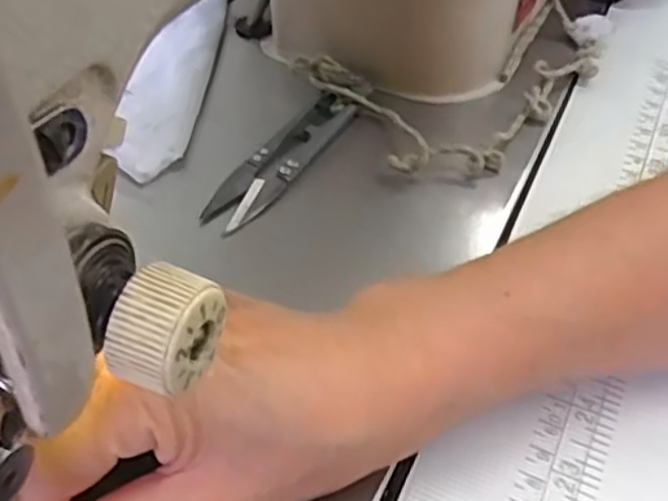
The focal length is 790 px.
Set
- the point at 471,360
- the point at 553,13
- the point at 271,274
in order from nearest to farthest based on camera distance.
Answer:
the point at 471,360 < the point at 271,274 < the point at 553,13

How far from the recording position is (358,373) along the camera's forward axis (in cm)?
21.4

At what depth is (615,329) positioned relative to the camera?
9.39 inches

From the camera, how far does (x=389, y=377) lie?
21.7cm

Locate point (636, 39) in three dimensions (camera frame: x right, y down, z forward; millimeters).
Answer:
(147, -103, 394)

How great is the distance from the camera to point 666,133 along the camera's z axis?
353 millimetres

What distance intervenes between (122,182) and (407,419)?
165mm

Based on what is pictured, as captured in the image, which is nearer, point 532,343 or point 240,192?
point 532,343

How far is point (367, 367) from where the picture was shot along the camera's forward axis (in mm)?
216

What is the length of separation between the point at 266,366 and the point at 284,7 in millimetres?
210

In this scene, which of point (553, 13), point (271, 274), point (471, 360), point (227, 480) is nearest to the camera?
point (227, 480)

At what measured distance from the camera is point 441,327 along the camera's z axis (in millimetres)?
228

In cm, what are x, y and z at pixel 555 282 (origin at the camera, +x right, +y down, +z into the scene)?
(6.5, 0.9, 23.5)

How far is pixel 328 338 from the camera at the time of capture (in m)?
0.219

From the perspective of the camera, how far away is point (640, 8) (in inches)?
16.44

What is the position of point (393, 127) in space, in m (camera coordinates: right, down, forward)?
(0.026, -0.053, 0.344)

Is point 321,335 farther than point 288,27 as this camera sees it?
No

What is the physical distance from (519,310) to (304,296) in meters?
0.110

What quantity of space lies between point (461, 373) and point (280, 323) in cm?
5.2

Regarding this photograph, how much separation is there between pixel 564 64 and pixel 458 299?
0.193 metres

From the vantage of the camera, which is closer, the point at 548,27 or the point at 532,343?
the point at 532,343

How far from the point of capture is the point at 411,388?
219 mm

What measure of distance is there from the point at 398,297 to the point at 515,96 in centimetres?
15.7
